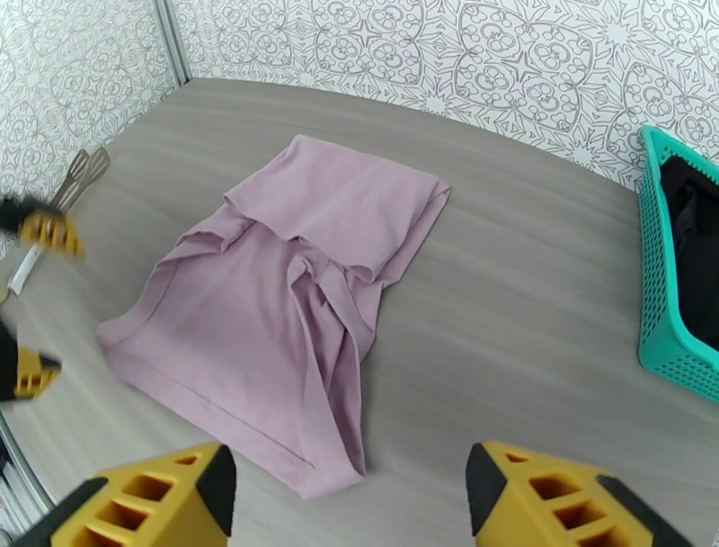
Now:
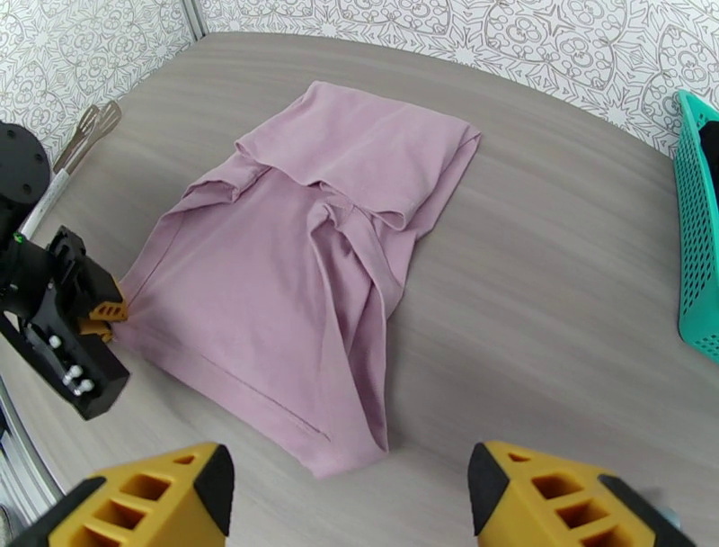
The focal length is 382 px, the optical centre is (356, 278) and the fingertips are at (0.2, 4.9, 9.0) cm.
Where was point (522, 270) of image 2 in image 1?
[485, 314]
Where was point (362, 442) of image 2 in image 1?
[343, 468]
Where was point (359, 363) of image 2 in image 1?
[337, 400]
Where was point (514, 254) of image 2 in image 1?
[477, 300]
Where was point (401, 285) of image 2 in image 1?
[372, 330]
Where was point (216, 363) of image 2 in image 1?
[211, 402]
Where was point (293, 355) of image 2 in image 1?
[279, 395]
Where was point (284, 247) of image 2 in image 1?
[269, 297]
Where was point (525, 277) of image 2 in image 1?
[487, 321]
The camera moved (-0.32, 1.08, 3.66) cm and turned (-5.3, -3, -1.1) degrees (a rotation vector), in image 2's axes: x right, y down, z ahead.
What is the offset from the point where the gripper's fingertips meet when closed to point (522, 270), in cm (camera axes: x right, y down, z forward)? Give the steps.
Match in image 1: (485, 314)
Lens distortion: too large to triangulate
Depth ≈ 29.1 cm
Right of the camera ≈ 13.7 cm
Down from the camera ≈ -0.7 cm
Offset = (right, down, depth) - fingertips = (13.7, -0.7, 29.1) - (0.2, 4.9, 9.0) = (13.5, -5.6, 20.1) cm
Is that point where the fingertips would close? no
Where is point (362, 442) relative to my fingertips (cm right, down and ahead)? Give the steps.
Match in image 1: (343, 468)
Lens distortion: too large to triangulate
Depth ≈ 23.6 cm
Right of the camera ≈ 0.4 cm
Down from the camera ≈ 10.9 cm
Offset = (right, down, depth) - fingertips = (0.4, 10.9, 23.6) - (0.2, 4.9, 9.0) = (0.2, 6.0, 14.6) cm
Is that point where the fingertips would close? no
